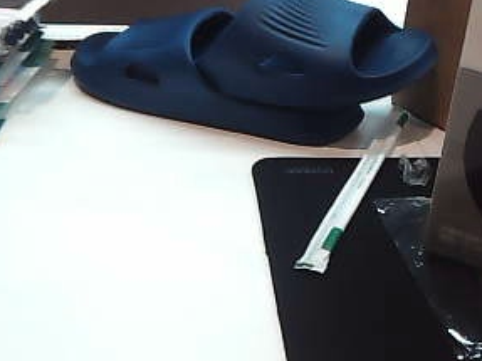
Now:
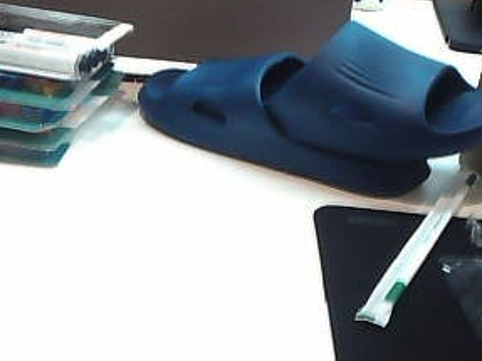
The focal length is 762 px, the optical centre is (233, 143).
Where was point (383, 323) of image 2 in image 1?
[322, 269]
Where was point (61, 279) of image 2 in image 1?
[2, 258]
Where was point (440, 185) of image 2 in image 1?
[374, 128]
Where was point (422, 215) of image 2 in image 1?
[357, 159]
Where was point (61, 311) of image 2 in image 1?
[4, 290]
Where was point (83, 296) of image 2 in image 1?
[25, 273]
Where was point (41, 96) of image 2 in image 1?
out of view
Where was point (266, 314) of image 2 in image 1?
[207, 272]
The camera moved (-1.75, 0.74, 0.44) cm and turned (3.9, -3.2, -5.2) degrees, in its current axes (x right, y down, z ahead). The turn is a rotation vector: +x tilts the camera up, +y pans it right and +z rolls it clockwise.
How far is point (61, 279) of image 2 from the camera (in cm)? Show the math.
In image 1: (2, 258)
Lens distortion: small
With the camera's turn undone = (2, 258) rotated by (-3.9, 3.2, 5.2) degrees = (34, 290)
Disparity in x = 34 - 61 = -27 px
Pixels from centre = 34 - 233 = -199 px
Depth = (focal length × move right - pixels from centre × move ahead) / disparity = (762 × (-1.75) - (-199) × 0.44) / (-27) = (-1333.5 - (-87.56)) / (-27) = -1245.94 / (-27) = 46.1 cm
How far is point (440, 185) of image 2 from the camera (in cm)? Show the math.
In image 1: (374, 128)
Lens distortion: small
With the camera's turn undone = (374, 128) rotated by (-3.9, 3.2, 5.2) degrees = (417, 195)
Disparity in x = 417 - 440 = -23 px
Pixels from centre = 417 - 233 = 184 px
Depth = (focal length × move right - pixels from centre × move ahead) / disparity = (762 × (-1.75) - 184 × 0.44) / (-23) = (-1333.5 - 80.96) / (-23) = -1414.46 / (-23) = 61.5 cm
